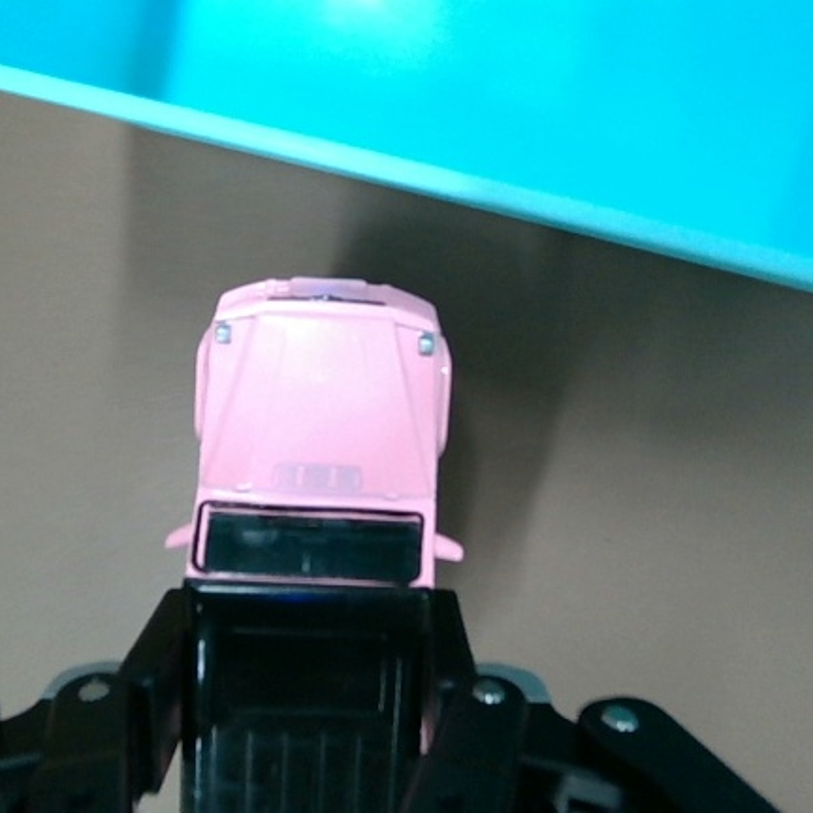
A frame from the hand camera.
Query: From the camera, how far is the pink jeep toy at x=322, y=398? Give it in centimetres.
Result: 13.9 centimetres
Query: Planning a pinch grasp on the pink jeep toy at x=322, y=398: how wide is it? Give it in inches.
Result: 1.8 inches
